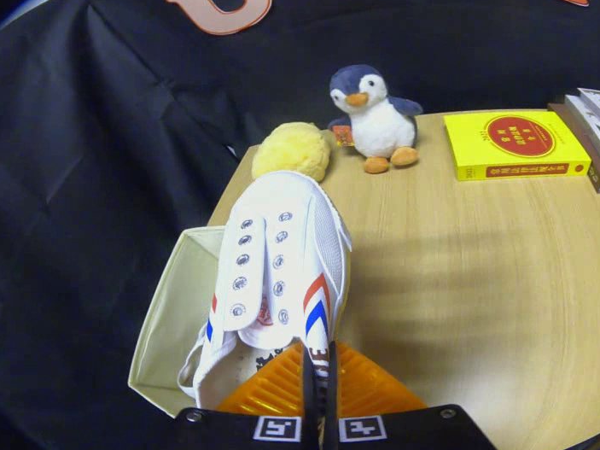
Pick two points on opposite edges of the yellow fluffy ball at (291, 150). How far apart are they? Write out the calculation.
True span ≈ 14.8 cm
Opposite edges: (256, 150), (331, 152)
Span in pixels = √((331 - 256)² + (152 - 150)²) = 75 px
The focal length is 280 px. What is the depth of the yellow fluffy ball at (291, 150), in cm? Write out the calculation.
Depth = focal length · true span / span in pixels = 280 · 14.8 / 75 = 55.3 cm
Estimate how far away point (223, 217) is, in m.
0.627
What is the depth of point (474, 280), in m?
0.333
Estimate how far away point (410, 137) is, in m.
0.479
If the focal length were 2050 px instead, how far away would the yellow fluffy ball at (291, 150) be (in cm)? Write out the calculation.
Depth = focal length · true span / span in pixels = 2050 · 14.8 / 75 = 404.5 cm
